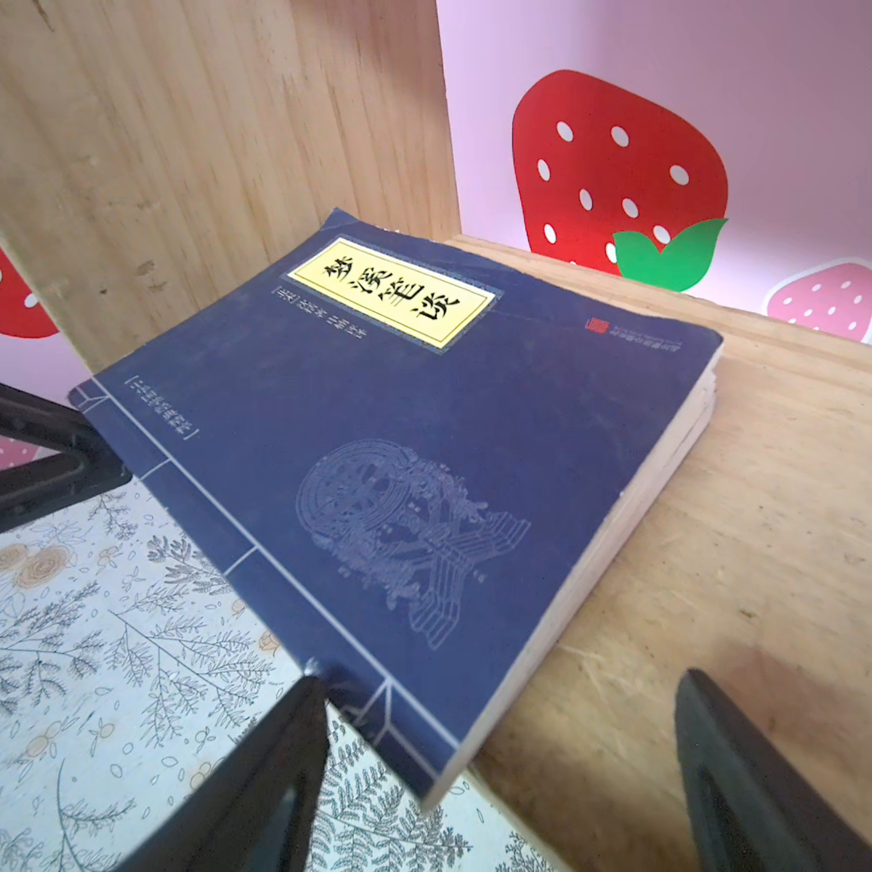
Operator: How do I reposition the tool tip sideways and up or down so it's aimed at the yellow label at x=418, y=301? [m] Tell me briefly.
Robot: 0.028 m to the left and 0.045 m up, roughly.
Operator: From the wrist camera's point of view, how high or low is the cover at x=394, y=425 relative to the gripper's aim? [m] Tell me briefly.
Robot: Approximately 0.024 m up.
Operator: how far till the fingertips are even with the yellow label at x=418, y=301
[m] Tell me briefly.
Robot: The yellow label at x=418, y=301 is 0.120 m ahead.
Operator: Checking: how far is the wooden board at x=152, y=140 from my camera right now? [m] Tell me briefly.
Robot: It's 0.174 m away.
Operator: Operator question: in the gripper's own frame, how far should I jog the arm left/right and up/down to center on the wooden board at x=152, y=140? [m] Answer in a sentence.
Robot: Move the gripper 0.121 m to the left and 0.094 m up.
